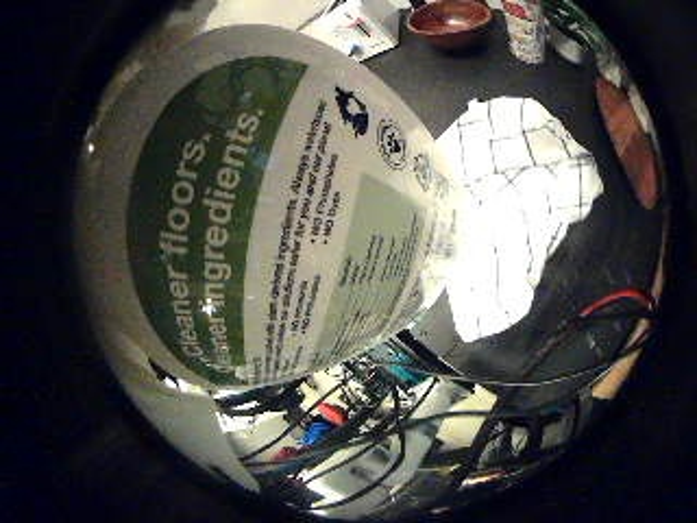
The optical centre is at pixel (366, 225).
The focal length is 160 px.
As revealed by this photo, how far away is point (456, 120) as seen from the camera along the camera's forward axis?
227mm

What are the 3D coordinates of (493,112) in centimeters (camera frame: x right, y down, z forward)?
(18.9, -16.9, 18.3)

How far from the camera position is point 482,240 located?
21.0 centimetres

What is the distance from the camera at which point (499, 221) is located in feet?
0.63

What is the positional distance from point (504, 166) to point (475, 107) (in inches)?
4.40

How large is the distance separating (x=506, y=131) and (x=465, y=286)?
243mm

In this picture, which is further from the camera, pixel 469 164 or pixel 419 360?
pixel 419 360

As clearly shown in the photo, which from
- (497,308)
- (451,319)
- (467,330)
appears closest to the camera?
(497,308)

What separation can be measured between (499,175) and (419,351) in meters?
0.45

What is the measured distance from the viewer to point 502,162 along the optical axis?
181 millimetres

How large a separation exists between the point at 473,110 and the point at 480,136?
5.0 centimetres

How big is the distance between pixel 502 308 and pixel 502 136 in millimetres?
248

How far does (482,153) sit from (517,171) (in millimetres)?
58

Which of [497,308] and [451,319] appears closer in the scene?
[497,308]

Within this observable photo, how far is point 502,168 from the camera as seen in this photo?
0.18 m

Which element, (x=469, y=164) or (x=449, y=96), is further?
(x=449, y=96)

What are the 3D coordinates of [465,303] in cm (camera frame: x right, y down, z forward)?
(15.0, 13.2, 22.2)

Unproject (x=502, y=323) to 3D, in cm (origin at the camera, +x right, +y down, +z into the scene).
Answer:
(19.4, 15.2, 17.4)

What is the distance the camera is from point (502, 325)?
0.17 m

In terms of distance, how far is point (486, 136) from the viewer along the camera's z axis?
7.72 inches

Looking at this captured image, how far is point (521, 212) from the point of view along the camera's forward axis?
0.17m

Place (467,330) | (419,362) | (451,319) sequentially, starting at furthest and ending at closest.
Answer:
1. (419,362)
2. (451,319)
3. (467,330)

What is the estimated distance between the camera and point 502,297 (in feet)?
0.58
